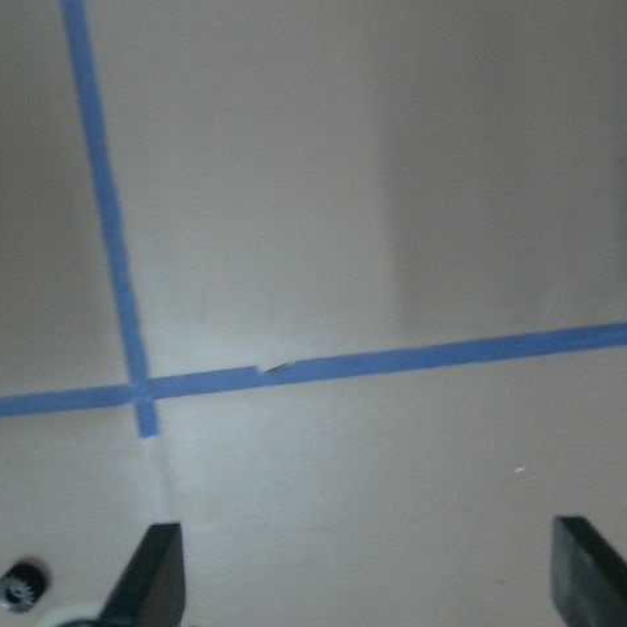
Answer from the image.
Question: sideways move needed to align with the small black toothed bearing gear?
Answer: 0.156m left

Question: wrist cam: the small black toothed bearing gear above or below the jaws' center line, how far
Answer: 0.089m down

